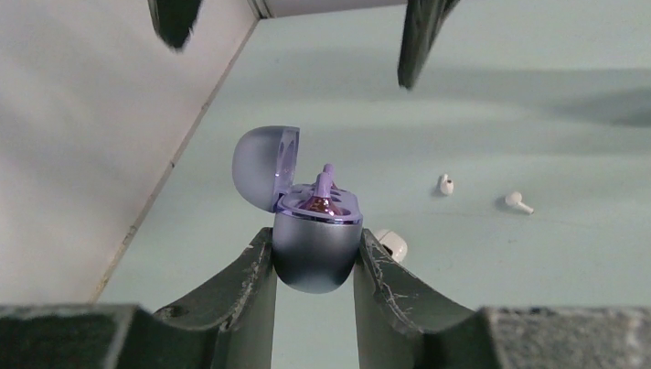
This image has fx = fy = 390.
[request] What distance separates the case near (x=315, y=243) from the purple earbud near (x=325, y=186) (centimetres)?
[reply] The straight-line distance between the case near (x=315, y=243) and the purple earbud near (x=325, y=186) is 2.0cm.
[request] How much distance separates the camera from the case near (x=315, y=243) (centimetres)?
[reply] In this image, the depth of the case near (x=315, y=243) is roughly 11.3cm.
[request] Could you tell me how far apart point (x=64, y=97) and point (x=53, y=199) really are (centimetres)?
[reply] A string stretched from point (x=64, y=97) to point (x=53, y=199) would measure 13.4cm.
[request] Of the two, point (x=97, y=276) and the purple earbud near (x=325, y=186), which one is farther back?
[reply] Looking at point (x=97, y=276) and the purple earbud near (x=325, y=186), the one further back is point (x=97, y=276).
[request] Camera-to-point (x=158, y=363) range (centimetres)?
[reply] From the lens, point (x=158, y=363) is about 3.1cm away.
[request] Need the farther of point (x=64, y=97) and point (x=606, y=239) from the camera.
[reply] Looking at point (x=64, y=97) and point (x=606, y=239), the one further back is point (x=64, y=97).
[request] Check whether point (x=345, y=16) lies at a greater depth than point (x=1, y=120). Reply YES or NO.
[reply] YES
